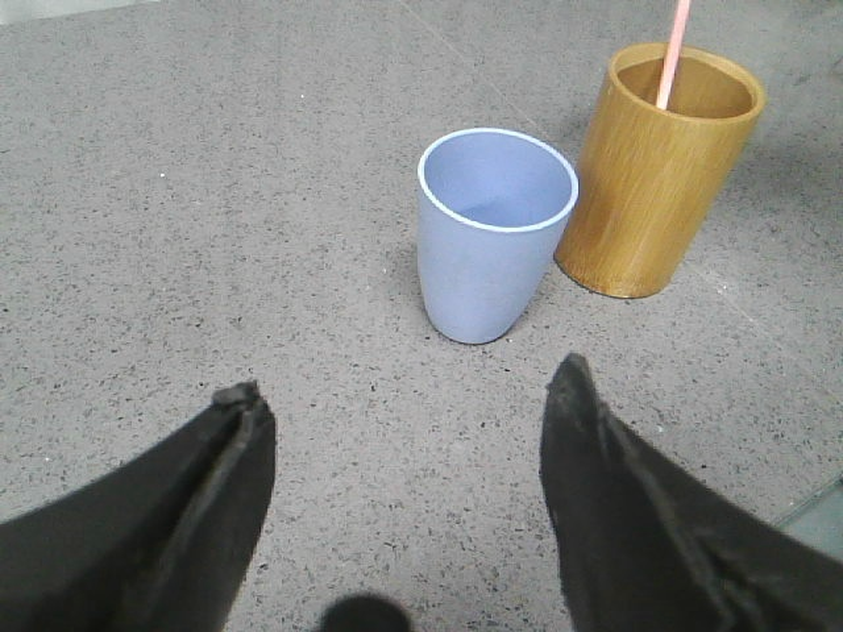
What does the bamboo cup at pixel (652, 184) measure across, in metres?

0.076 metres

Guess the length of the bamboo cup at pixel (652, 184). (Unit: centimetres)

15.0 centimetres

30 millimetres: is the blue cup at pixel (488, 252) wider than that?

Yes

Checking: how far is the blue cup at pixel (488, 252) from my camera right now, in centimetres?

30.0 centimetres

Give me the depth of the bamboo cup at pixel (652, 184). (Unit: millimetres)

346 millimetres

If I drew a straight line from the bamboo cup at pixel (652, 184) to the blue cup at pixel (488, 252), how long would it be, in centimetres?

11.0 centimetres

